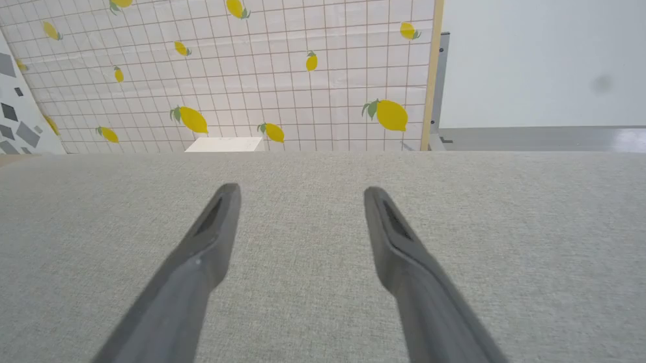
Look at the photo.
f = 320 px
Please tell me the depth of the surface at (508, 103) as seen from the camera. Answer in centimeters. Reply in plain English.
The distance from the camera to the surface at (508, 103) is 98.9 centimetres.

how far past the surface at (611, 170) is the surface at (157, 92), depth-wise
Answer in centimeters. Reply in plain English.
Seen from the camera, the surface at (157, 92) lies further off than the surface at (611, 170) by about 58.5 centimetres.

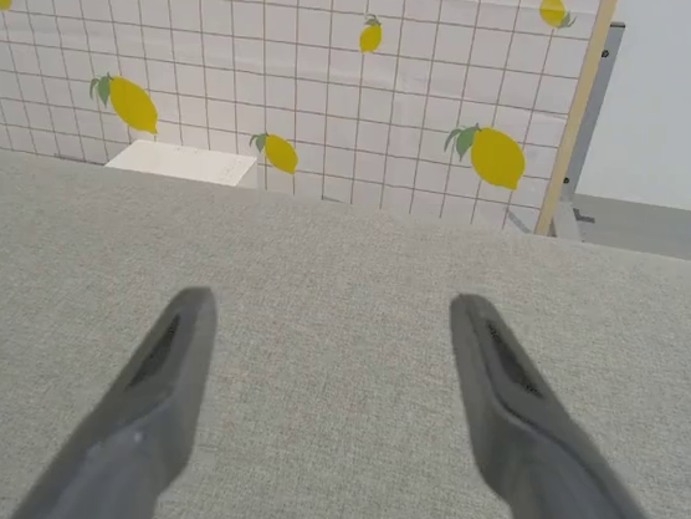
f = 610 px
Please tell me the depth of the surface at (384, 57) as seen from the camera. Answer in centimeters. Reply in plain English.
The distance from the camera to the surface at (384, 57) is 87.3 centimetres.

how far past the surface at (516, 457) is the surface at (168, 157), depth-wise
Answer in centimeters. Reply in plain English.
Seen from the camera, the surface at (168, 157) lies further off than the surface at (516, 457) by about 90.8 centimetres.

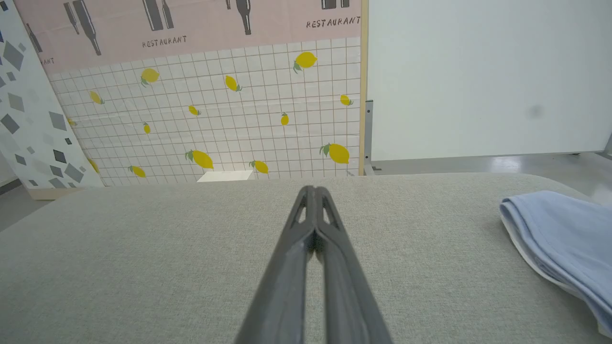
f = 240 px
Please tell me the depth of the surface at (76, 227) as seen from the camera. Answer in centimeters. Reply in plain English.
The distance from the camera to the surface at (76, 227) is 37.8 centimetres.

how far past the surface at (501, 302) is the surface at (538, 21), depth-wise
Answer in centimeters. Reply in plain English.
Seen from the camera, the surface at (538, 21) lies further off than the surface at (501, 302) by about 61.7 centimetres.

